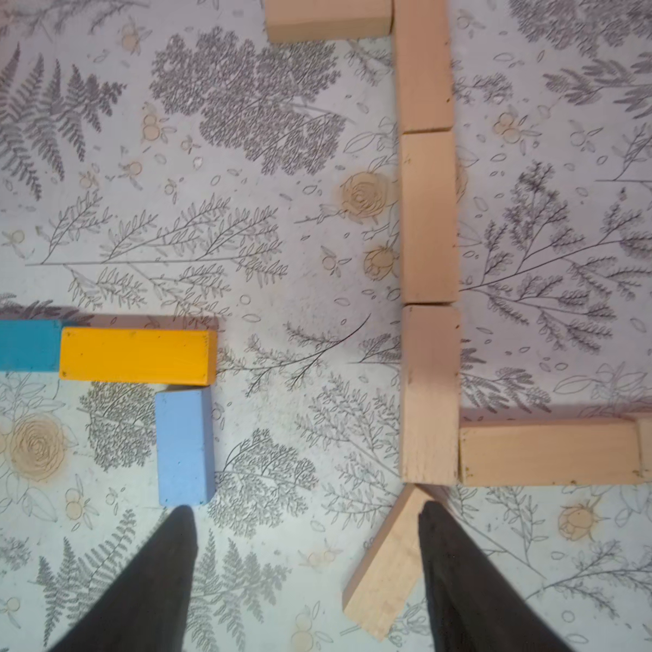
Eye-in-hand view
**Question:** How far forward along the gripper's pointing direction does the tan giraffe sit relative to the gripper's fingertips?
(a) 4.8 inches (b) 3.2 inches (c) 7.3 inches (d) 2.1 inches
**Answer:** b

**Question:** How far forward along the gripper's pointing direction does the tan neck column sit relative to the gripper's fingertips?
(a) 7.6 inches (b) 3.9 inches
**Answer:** b

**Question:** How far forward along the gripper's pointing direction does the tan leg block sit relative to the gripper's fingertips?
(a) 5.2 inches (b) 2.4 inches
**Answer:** b

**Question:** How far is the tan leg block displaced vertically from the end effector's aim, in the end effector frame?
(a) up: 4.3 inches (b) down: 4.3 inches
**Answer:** b

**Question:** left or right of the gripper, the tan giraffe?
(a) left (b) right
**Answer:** b

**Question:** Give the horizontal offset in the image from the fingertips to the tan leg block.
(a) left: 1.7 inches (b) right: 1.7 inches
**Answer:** b

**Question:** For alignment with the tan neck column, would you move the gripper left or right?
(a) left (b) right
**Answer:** b

